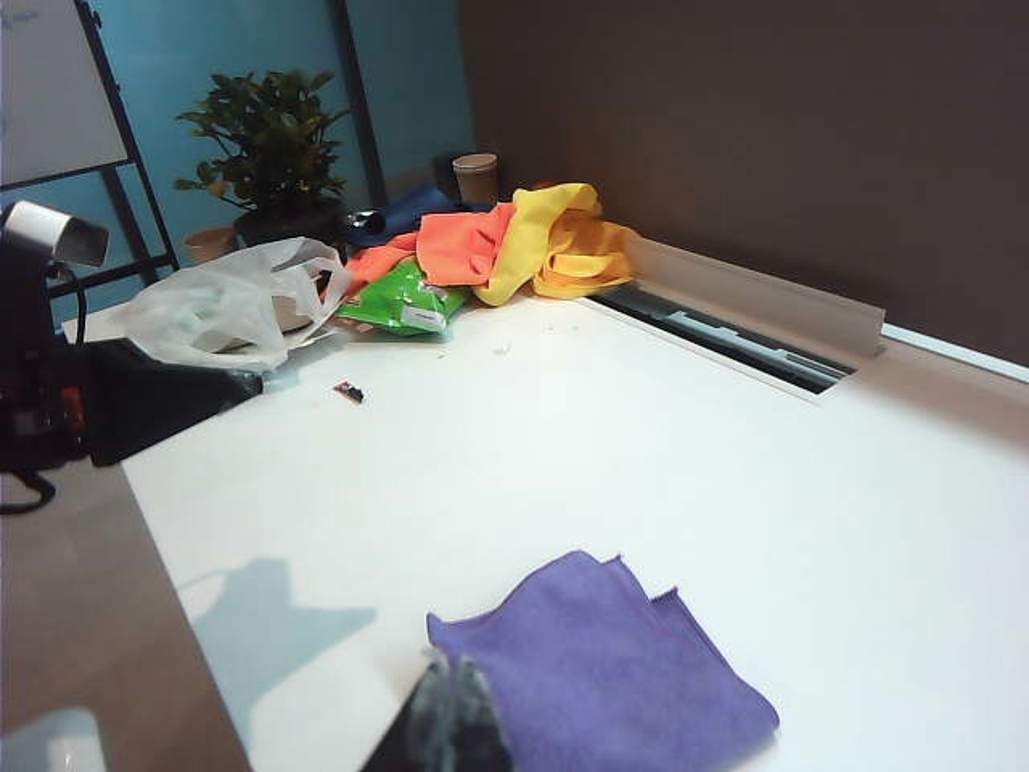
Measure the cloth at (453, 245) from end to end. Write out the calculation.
Real span ≈ 11.2 cm
Edge pixels: (416, 247), (500, 243)
Span in the image = √((500 - 416)² + (247 - 243)²) = 84 px
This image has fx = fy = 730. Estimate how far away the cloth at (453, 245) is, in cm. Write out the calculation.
Distance from the camera = focal length · real span / span in the image = 730 · 11.2 / 84 = 97.3 cm
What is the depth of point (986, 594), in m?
0.48
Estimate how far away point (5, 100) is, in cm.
224.6
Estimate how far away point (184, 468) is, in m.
0.73
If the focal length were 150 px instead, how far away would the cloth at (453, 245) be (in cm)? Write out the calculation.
Distance from the camera = focal length · real span / span in the image = 150 · 11.2 / 84 = 20.0 cm
